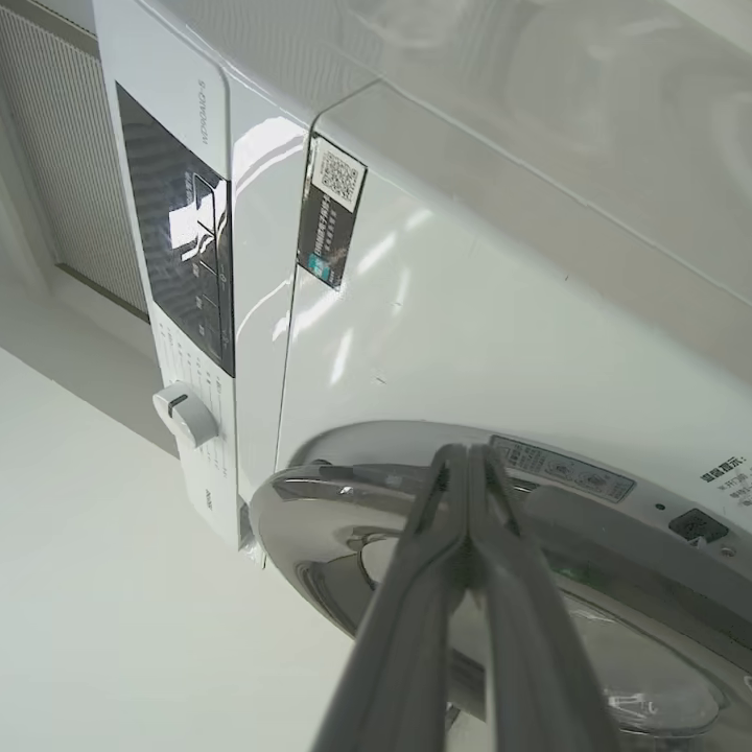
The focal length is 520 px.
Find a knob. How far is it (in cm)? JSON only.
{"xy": [186, 416], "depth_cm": 40.5}
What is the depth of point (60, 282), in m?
2.758
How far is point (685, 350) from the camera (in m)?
0.192
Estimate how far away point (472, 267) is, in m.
0.205
